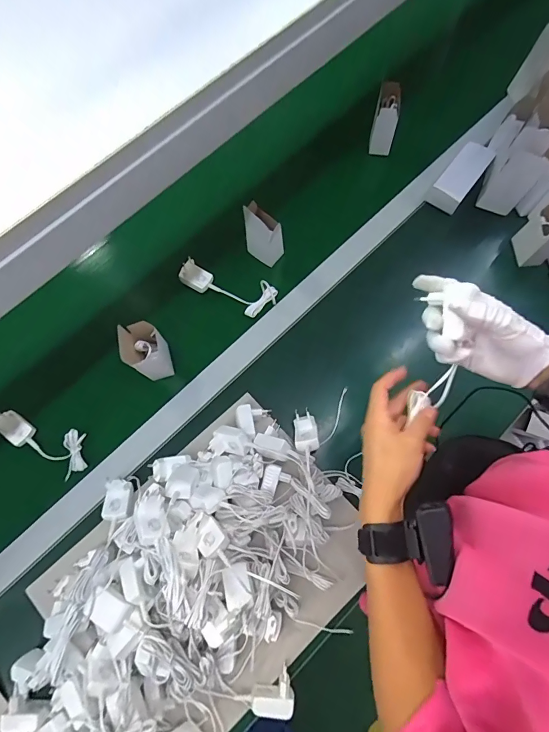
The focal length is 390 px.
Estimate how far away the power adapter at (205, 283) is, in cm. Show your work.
Opposite edges: (178, 274), (275, 304)
Actual span ≈ 19.5 cm
Span in the image = √((275 - 178)² + (304 - 274)²) = 102 px
Depth = focal length × actual span / span in the image = 390 × 19.5 / 102 = 74.6 cm
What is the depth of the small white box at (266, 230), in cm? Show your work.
Opposite edges: (254, 201), (260, 262)
Actual span ≈ 11.5 cm
Span in the image = √((260 - 254)² + (262 - 201)²) = 61 px
Depth = focal length × actual span / span in the image = 390 × 11.5 / 61 = 73.5 cm
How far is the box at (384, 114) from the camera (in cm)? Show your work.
Opposite edges: (394, 81), (377, 156)
Actual span ≈ 15.7 cm
Span in the image = √((394 - 377)² + (156 - 81)²) = 77 px
Depth = focal length × actual span / span in the image = 390 × 15.7 / 77 = 79.5 cm
